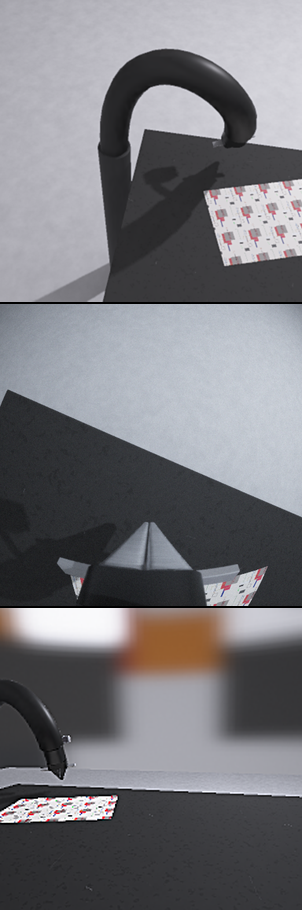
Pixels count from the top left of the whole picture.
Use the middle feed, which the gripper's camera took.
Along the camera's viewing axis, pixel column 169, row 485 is 0.157 m out.
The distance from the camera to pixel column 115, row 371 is 0.845 m.
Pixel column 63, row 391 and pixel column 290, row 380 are 1.797 m apart.
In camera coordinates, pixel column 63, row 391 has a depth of 0.829 m.
